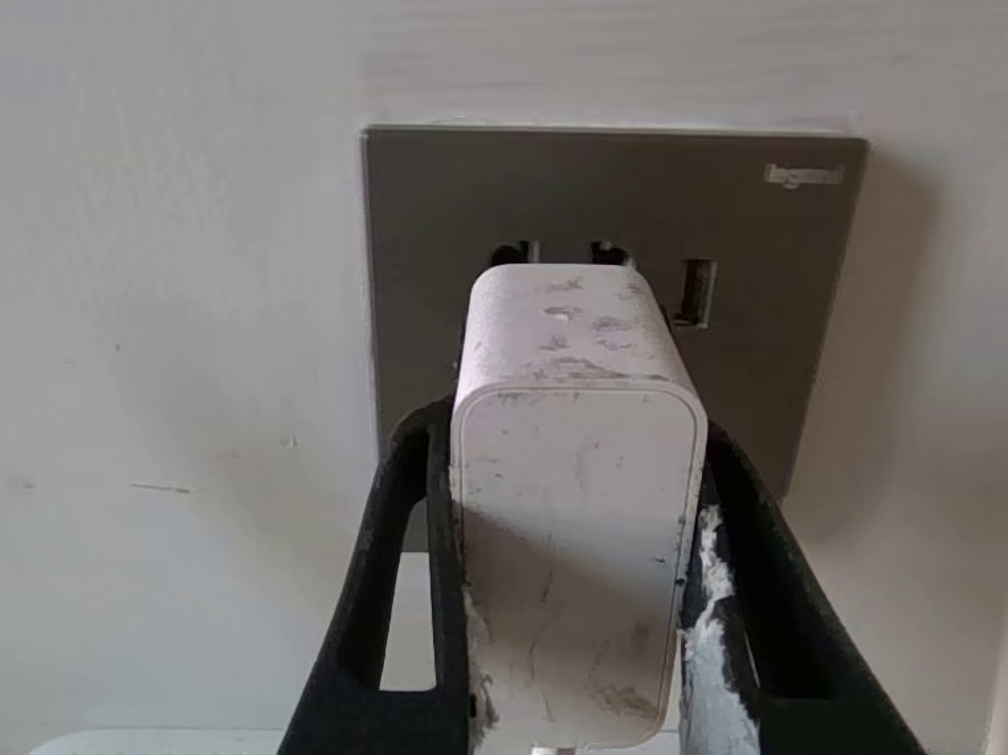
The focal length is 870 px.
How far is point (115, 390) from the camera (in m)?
0.175
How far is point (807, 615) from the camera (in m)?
0.086
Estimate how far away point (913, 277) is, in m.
0.162
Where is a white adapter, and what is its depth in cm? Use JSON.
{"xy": [579, 513], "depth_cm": 9.8}
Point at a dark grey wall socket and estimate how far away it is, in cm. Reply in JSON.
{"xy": [778, 315], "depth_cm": 16.0}
